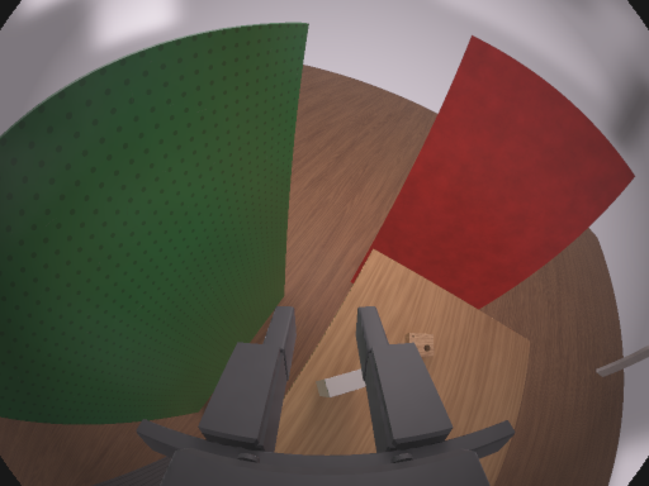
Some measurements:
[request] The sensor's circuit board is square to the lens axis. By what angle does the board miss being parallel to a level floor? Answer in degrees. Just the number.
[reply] 36
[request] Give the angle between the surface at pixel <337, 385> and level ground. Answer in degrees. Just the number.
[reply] 0
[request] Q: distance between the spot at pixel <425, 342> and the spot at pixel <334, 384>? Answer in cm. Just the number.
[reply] 27
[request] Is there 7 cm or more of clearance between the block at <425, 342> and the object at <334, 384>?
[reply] Yep.
